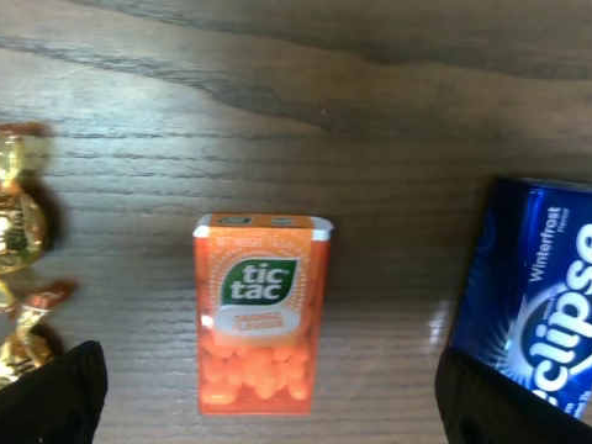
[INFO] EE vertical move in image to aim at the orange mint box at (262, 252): up
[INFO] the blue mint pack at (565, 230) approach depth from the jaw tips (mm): 30
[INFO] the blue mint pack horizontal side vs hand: right
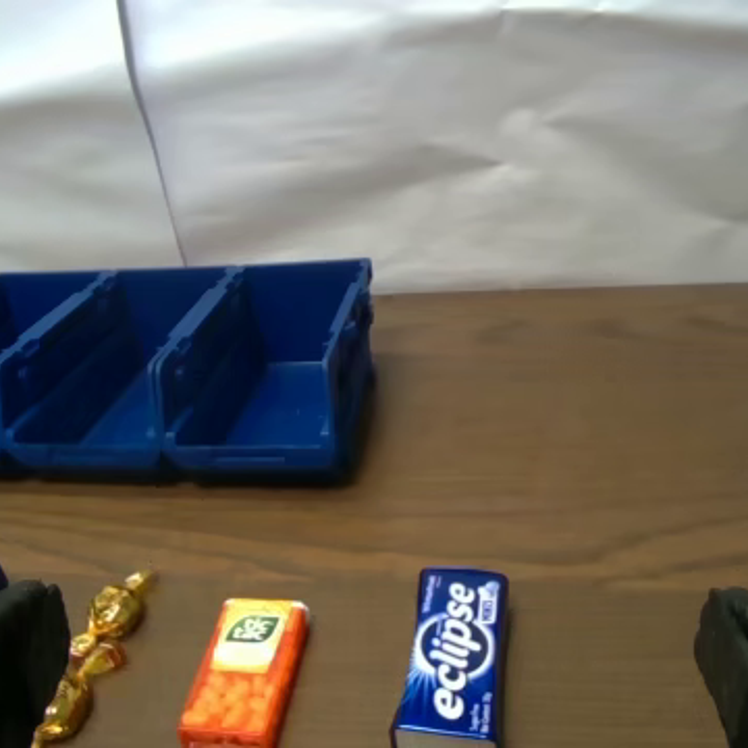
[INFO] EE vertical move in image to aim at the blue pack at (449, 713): down
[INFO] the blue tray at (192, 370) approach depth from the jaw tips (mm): 282
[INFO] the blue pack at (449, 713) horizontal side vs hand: right
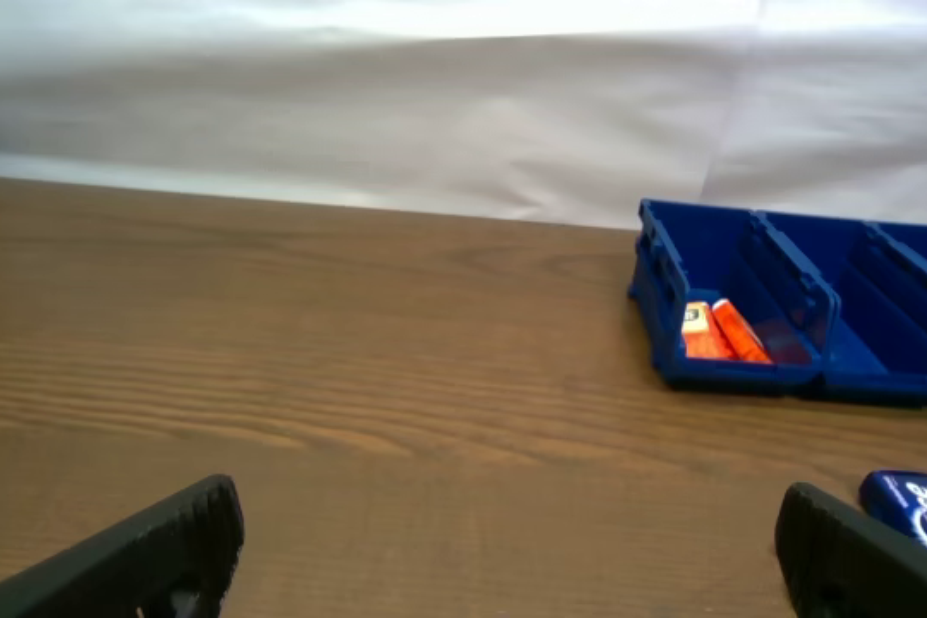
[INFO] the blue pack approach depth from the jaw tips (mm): 157
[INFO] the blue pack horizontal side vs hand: right
